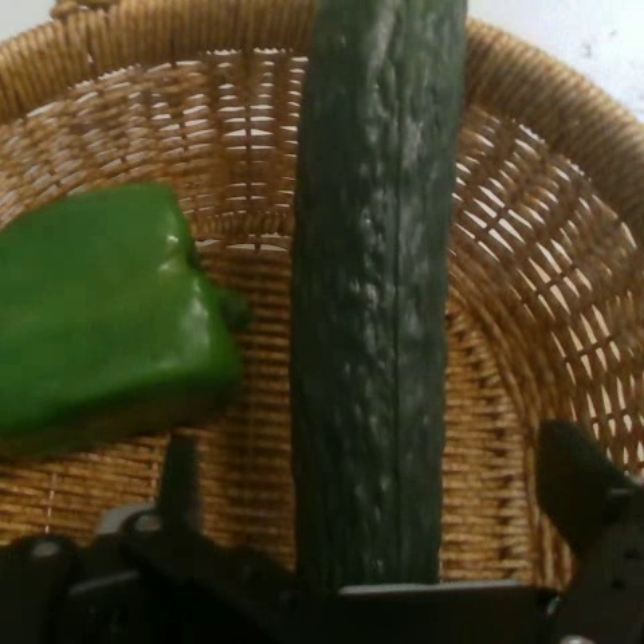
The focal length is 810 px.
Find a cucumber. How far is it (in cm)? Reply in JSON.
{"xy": [377, 295], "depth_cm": 18.5}
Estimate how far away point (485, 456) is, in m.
0.252
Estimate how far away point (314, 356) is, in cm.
19.3
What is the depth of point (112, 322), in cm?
21.8
